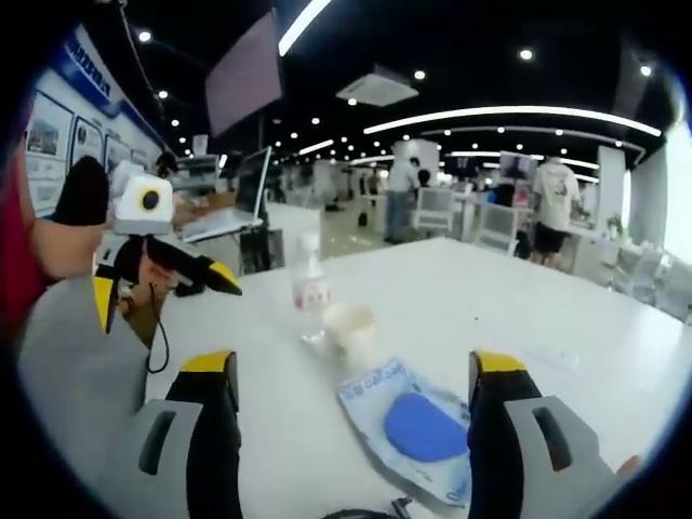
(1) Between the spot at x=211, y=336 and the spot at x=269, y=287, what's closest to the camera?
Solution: The spot at x=211, y=336
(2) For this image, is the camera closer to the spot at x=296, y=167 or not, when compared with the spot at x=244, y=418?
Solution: Nope
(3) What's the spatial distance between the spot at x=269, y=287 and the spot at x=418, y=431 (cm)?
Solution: Roughly 48.8 cm
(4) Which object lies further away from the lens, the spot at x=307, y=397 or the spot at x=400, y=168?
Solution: The spot at x=400, y=168
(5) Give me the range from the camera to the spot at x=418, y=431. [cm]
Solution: Roughly 18.2 cm
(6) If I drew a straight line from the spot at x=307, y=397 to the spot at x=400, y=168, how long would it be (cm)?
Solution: Roughly 355.3 cm
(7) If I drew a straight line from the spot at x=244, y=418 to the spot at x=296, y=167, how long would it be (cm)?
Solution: Roughly 527.7 cm
